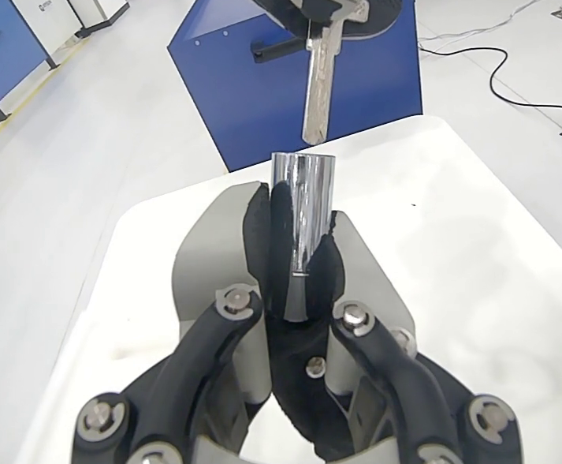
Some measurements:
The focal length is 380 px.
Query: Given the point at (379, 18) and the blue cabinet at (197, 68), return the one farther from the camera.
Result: That's the blue cabinet at (197, 68).
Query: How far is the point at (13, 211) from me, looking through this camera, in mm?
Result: I'd say 2313 millimetres.
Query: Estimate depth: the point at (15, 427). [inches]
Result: It's about 47 inches away.
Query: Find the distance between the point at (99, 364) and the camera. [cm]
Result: Roughly 43 centimetres from the viewpoint.
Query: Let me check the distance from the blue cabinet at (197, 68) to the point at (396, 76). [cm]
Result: Best guess: 35 centimetres.
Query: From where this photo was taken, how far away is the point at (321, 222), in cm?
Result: Approximately 11 centimetres.
